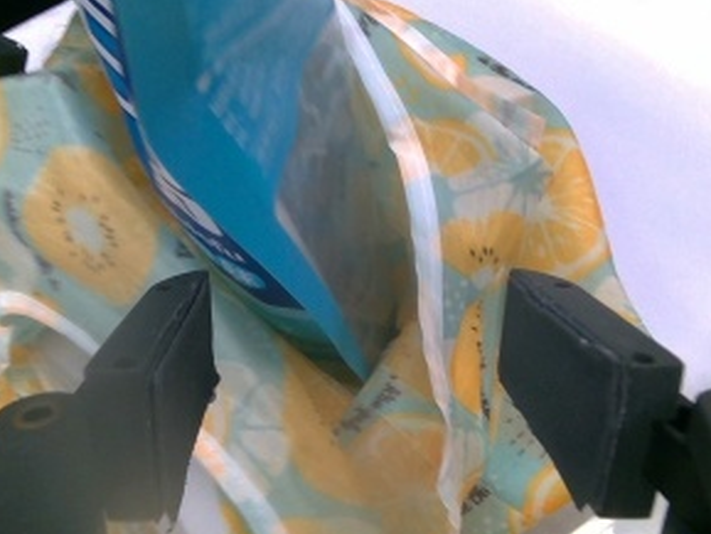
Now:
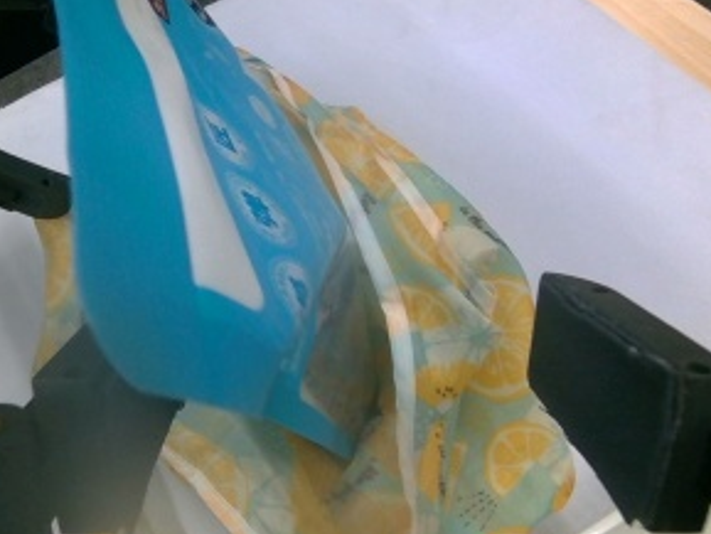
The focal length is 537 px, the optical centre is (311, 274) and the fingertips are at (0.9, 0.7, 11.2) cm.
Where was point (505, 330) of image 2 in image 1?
[554, 189]
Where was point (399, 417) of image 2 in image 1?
[422, 289]
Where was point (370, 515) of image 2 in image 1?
[393, 445]
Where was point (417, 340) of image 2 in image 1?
[440, 187]
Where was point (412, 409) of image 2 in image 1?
[438, 278]
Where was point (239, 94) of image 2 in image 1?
out of view
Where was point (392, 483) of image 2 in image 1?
[419, 403]
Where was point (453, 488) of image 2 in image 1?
[500, 408]
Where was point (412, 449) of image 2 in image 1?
[441, 336]
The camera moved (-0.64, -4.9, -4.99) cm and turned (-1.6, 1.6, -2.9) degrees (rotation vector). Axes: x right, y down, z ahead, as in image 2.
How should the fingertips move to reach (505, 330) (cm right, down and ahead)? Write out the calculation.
In image 1: (554, 189)
Lens distortion: small
Corrected for the turn = (554, 189) rotated by (1.6, -1.6, 2.9) degrees = (542, 187)
Disparity in y = 187 - 330 = -143 px
Pixels from centre = 187 - 274 = -87 px
Depth = (focal length * move down - pixels from centre * move ahead) / disparity = (537 * (-4.9) - (-87) * (-4.99)) / (-143) = (-2631.3 - 434.13) / (-143) = -3065.43 / (-143) = 21.4 cm
Right of the camera = (x - centre x) * depth / focal length = (505 - 311) * 21.4 / 537 = 7.7 cm
Down from the camera = (y - centre y) * depth / focal length = (330 - 274) * 21.4 / 537 = 2.2 cm
From the fingertips = (right, down, depth) - fingertips = (7.7, 2.2, 21.4) - (0.9, 0.7, 11.2) = (6.8, 1.5, 10.2) cm
Between the fingers? no
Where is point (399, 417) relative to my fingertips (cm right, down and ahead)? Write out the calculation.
In image 1: (422, 289)
Lens distortion: small
Corrected for the turn = (422, 289) rotated by (1.6, -1.6, 2.9) degrees = (406, 279)
Disparity in y = 279 - 417 = -138 px
Pixels from centre = 279 - 274 = 5 px
Depth = (focal length * move down - pixels from centre * move ahead) / disparity = (537 * (-4.9) - 5 * (-4.99)) / (-138) = (-2631.3 - (-24.95)) / (-138) = -2606.35 / (-138) = 18.9 cm
Right of the camera = (x - centre x) * depth / focal length = (399 - 311) * 18.9 / 537 = 3.1 cm
Down from the camera = (y - centre y) * depth / focal length = (417 - 274) * 18.9 / 537 = 5.0 cm
From the fingertips = (right, down, depth) - fingertips = (3.1, 5.0, 18.9) - (0.9, 0.7, 11.2) = (2.2, 4.3, 7.7) cm
Between the fingers? no
